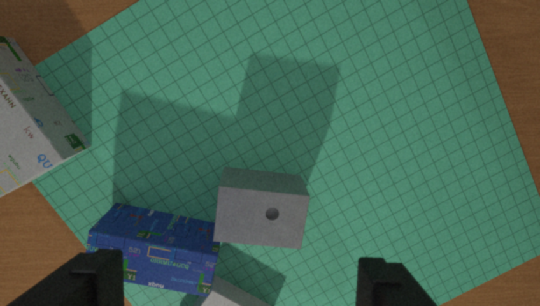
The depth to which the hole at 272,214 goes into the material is 0.7 cm.
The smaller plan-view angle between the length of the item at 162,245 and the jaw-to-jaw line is 13°.
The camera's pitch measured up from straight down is 15°.
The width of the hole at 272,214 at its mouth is 1.1 cm.
